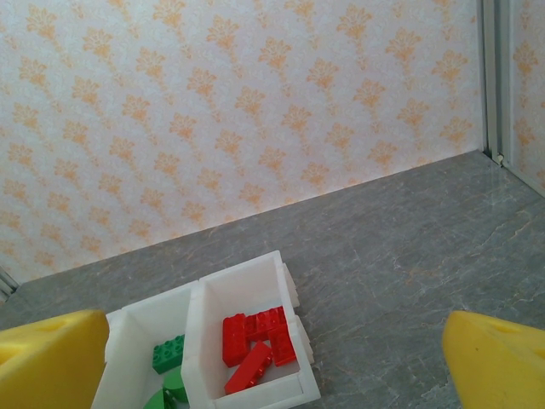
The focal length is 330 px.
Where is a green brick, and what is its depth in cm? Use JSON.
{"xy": [169, 353], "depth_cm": 44.1}
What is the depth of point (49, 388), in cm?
7.1
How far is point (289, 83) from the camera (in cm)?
61.0
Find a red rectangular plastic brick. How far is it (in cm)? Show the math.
Pixel: (247, 375)
Edge pixels: (234, 392), (268, 346)
Span in pixels = sqrt((268 - 234)^2 + (392 - 346)^2) = 57 px
True span: about 6.0 cm
Distance from the camera = focal length * true span / span in pixels = 330 * 6.0 / 57 = 34.7 cm
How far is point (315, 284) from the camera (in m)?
0.491
